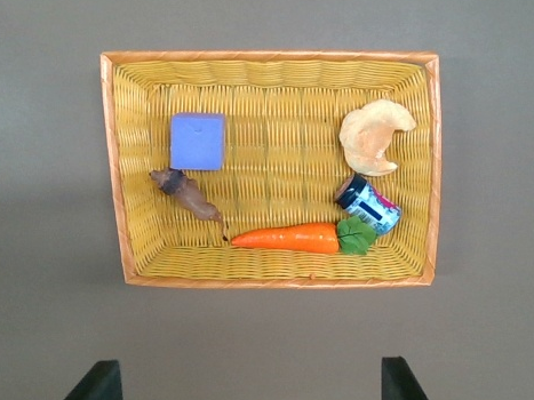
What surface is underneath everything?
It is a plain grey surface.
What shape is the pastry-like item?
A curved crescent
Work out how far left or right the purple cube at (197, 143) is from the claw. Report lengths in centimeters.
left 9 cm
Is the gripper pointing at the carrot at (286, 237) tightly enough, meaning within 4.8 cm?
yep
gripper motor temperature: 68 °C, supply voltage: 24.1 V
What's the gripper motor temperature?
68 °C
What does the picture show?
A woven basket holding a blue-purple block, a small brown animal figure, a carrot, a small can-like container and a crescent-shaped pastry, seen from above.
